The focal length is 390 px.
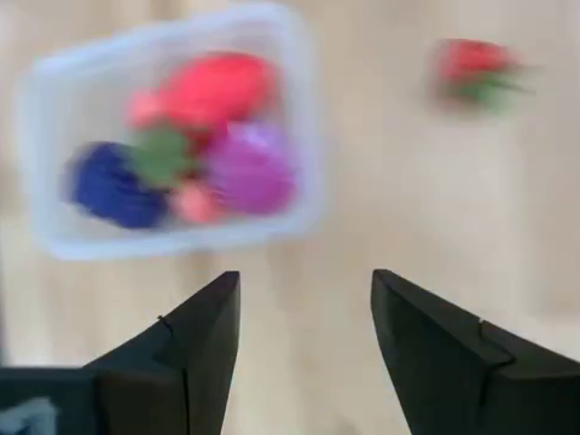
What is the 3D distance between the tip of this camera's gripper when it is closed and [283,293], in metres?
0.142

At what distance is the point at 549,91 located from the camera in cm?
22.1

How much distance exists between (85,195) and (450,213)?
0.702ft

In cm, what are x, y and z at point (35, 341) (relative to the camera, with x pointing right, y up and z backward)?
(-19.4, -9.4, -28.4)

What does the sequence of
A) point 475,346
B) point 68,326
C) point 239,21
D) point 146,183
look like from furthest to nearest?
point 68,326 > point 146,183 > point 239,21 > point 475,346

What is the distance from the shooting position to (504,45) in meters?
0.225

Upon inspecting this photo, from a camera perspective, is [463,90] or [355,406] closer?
[463,90]

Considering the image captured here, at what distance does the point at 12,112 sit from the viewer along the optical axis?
0.286m

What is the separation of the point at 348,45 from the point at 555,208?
0.149 metres

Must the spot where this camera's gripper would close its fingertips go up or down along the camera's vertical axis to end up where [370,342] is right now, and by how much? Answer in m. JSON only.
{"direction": "down", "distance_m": 0.057}

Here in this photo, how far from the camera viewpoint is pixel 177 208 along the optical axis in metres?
0.243

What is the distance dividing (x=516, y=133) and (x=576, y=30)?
0.061 m

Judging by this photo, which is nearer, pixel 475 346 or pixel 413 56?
pixel 475 346

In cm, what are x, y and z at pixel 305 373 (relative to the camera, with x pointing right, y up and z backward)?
(0.9, -9.9, -24.7)

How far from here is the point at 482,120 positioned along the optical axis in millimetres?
227

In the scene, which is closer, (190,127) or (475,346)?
(475,346)

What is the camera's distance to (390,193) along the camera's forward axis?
23.6 cm

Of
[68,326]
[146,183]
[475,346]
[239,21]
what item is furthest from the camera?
[68,326]

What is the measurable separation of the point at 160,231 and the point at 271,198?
0.090m

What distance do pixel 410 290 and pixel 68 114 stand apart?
282mm

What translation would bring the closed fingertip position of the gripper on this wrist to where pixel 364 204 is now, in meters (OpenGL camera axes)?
(0.040, 0.027, -0.130)

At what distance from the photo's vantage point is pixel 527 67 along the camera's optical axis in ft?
0.731

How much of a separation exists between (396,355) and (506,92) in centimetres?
19.4

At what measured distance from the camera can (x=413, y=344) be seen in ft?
0.270

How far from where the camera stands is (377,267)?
23.8 cm

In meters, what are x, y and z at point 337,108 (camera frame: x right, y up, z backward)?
(0.029, 0.067, -0.242)

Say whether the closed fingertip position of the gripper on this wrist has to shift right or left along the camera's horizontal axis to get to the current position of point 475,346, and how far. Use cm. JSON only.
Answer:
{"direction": "right", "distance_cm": 2.6}
